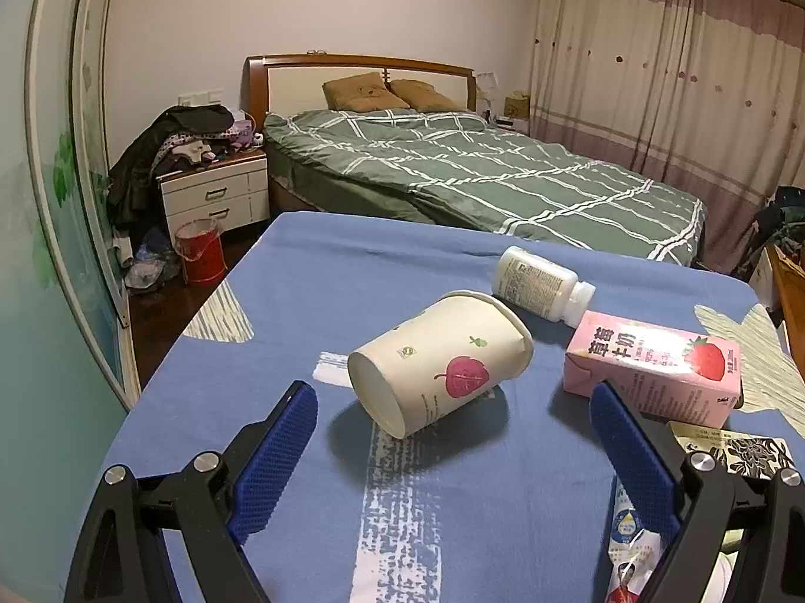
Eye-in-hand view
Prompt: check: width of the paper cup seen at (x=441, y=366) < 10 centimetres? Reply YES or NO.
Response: YES.

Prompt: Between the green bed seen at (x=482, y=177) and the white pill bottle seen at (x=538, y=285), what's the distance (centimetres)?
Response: ~110.7 centimetres

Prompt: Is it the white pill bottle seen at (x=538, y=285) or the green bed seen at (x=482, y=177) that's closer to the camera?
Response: It's the white pill bottle.

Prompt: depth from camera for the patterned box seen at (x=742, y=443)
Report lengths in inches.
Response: About 6.5 inches.

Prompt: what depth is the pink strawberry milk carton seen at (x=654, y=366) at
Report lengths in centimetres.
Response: Looks like 19.9 centimetres.

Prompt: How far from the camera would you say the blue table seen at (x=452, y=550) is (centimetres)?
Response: 14.7 centimetres or so.

